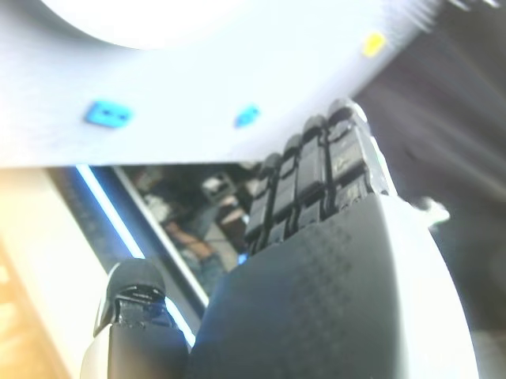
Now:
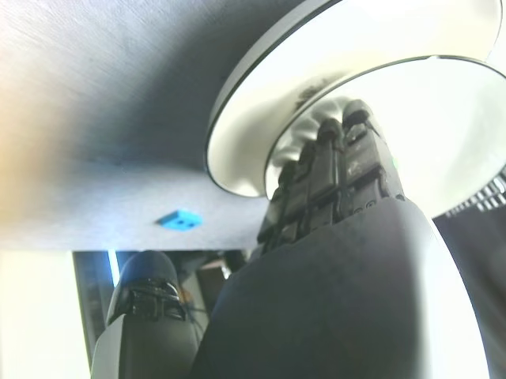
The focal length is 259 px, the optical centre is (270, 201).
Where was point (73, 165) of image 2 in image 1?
out of view
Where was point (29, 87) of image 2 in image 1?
out of view
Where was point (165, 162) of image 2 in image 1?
[32, 24]
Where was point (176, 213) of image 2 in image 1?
[97, 103]
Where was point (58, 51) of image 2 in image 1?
out of view
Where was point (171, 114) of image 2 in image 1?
out of view
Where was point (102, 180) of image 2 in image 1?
out of view
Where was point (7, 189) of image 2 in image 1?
out of view
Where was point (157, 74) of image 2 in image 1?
out of view
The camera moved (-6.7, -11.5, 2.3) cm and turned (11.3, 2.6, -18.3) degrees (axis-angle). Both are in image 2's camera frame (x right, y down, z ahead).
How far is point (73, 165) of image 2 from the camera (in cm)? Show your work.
Same point in image 1: out of view, so can't triangulate
Estimated depth: about 14.8 cm
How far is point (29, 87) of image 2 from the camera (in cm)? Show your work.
Same point in image 1: out of view, so can't triangulate
Estimated depth: about 9.9 cm
